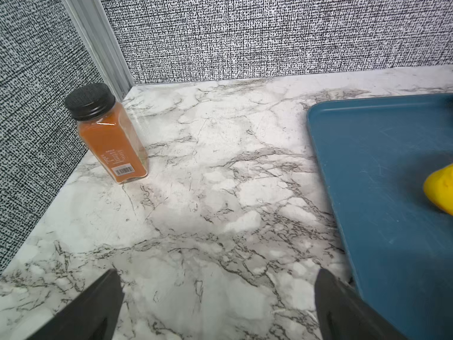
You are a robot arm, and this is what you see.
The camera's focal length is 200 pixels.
Swiping the black lid away from the gripper: right or left, from the camera's view? Left.
To put the black lid at the image centre by sliding the object itself, should it move left or right? Right.
